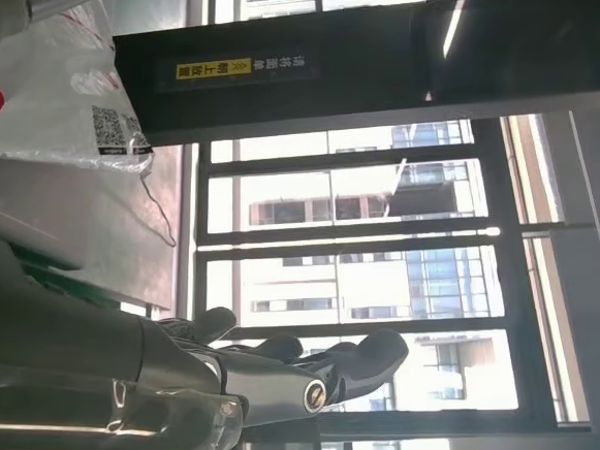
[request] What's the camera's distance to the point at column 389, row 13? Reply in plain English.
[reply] The camera is 52.7 centimetres from the point at column 389, row 13.
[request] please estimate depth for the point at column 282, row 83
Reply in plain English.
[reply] Depth: 51.5 centimetres.
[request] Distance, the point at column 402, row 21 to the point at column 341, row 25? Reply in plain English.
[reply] They're about 7.0 centimetres apart.
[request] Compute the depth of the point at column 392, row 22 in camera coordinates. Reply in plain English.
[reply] Estimated at 52.3 centimetres.
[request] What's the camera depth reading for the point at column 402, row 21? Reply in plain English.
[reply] Its depth is about 52.3 centimetres.
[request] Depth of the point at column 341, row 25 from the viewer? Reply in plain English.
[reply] Approximately 52.8 centimetres.
